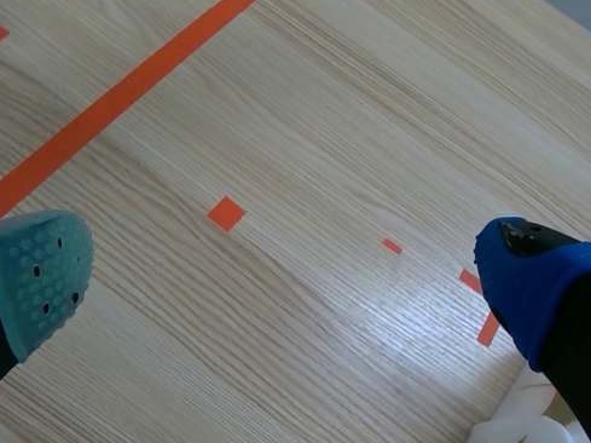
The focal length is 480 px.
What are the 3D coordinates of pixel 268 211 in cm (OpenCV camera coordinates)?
(-1.8, -0.7, 33.9)

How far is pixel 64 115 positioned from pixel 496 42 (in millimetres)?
379

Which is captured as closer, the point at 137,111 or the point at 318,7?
the point at 137,111

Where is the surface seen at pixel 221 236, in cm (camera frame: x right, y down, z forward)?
(-5.0, 1.0, 32.7)

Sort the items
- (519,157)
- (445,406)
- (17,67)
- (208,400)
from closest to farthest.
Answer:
(208,400)
(445,406)
(17,67)
(519,157)

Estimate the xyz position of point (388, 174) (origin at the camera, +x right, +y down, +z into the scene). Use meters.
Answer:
(0.073, -0.036, 0.366)

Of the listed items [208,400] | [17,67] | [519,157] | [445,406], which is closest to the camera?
[208,400]

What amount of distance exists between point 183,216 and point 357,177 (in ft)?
0.43

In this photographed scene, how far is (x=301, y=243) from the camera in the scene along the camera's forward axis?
1.098 feet

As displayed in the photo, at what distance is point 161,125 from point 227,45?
0.297 feet

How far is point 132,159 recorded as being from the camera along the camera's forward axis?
0.34 meters

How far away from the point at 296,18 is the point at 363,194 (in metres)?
0.17

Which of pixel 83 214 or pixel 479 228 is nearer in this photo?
pixel 83 214

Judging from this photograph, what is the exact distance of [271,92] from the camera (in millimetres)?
374

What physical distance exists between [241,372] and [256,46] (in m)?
0.25

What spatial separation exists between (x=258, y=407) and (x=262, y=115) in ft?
0.68

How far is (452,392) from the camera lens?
12.47 inches

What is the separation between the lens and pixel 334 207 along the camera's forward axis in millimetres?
349

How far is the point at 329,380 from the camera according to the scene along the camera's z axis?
1.004ft

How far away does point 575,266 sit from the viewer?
0.263ft

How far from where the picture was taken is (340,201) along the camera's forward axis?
0.35 m

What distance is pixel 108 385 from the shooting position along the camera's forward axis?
0.932ft

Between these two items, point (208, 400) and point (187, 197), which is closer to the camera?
point (208, 400)
